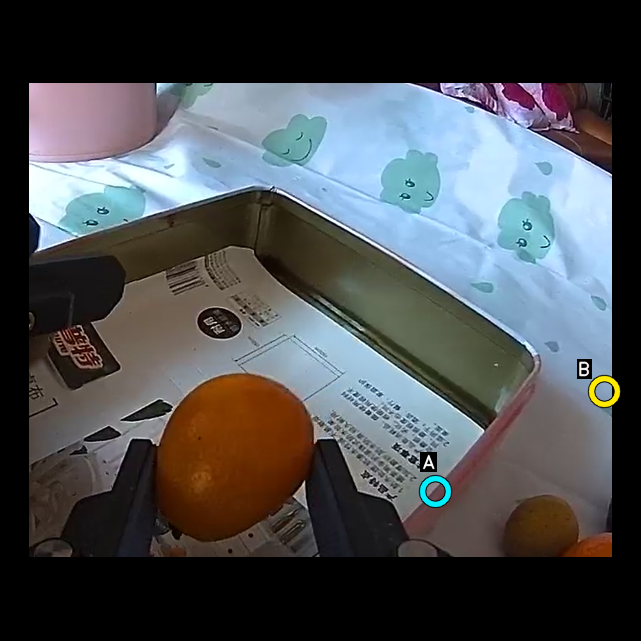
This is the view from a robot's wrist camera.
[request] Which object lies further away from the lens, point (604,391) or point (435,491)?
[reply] point (604,391)
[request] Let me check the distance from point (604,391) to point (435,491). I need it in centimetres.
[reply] 17.8
